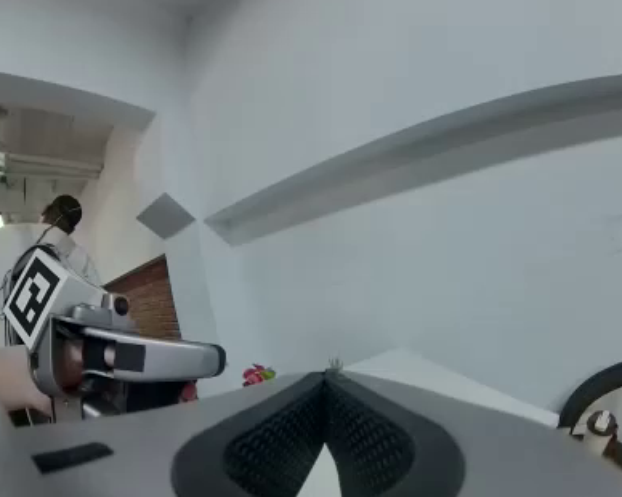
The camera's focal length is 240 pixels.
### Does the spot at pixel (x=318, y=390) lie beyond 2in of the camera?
yes

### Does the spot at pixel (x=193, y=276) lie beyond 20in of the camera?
yes

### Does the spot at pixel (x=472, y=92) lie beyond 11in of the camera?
yes

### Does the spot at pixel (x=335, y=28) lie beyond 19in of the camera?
yes

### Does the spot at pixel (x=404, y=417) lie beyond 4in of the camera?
no

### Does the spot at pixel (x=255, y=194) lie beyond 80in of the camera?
no

